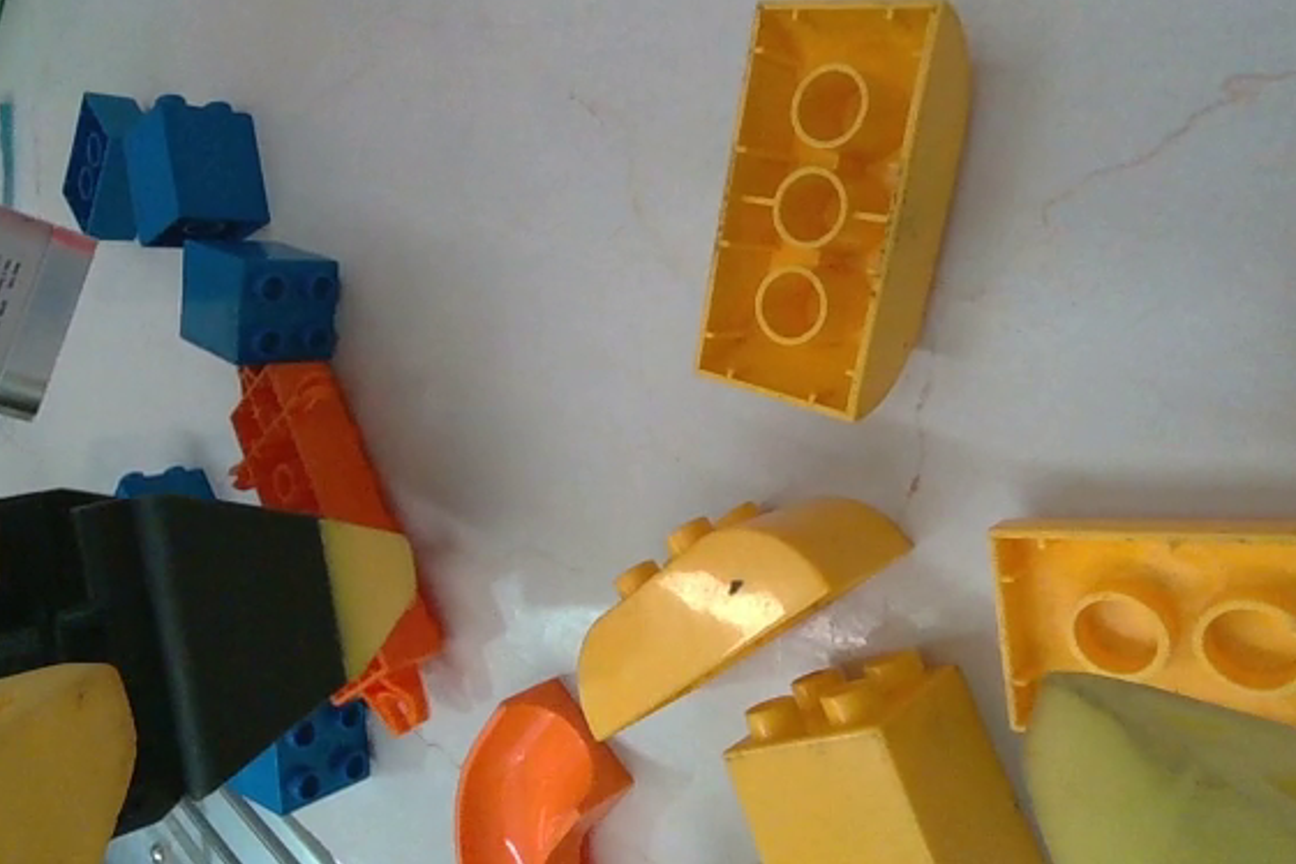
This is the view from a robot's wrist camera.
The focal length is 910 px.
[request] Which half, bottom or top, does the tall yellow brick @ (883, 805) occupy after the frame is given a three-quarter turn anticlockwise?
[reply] Bottom
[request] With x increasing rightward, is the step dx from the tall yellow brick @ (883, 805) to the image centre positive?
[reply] No
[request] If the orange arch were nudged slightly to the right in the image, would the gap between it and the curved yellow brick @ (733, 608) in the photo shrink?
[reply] Yes
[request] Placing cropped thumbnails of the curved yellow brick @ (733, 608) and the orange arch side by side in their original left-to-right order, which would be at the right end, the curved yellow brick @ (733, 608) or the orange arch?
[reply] The curved yellow brick
